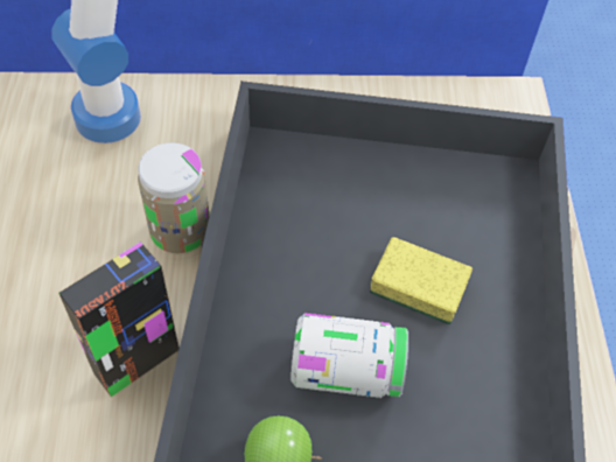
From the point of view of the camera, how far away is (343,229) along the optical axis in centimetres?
100.5

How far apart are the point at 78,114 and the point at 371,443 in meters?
0.54

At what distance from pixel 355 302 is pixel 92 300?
0.32 metres

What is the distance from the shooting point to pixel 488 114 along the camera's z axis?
101.9cm

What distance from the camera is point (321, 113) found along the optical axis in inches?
41.43

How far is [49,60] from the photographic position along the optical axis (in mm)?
1239

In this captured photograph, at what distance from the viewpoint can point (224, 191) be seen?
0.94 meters

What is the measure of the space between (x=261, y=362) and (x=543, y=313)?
32.5cm

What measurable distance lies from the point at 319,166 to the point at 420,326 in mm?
252

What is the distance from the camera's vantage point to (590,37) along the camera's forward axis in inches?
100.95

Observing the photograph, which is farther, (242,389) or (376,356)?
(242,389)

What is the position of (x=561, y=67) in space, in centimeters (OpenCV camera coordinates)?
(76.0, -49.1, 248.9)

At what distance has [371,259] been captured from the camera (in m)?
0.98

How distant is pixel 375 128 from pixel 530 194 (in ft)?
0.69

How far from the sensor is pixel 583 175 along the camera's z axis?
7.417 feet

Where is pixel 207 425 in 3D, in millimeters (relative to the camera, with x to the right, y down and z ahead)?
(-104, 201, 863)

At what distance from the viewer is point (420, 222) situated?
101.4cm

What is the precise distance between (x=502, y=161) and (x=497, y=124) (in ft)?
0.20

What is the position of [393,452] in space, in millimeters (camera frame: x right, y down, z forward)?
(88, 226, 853)
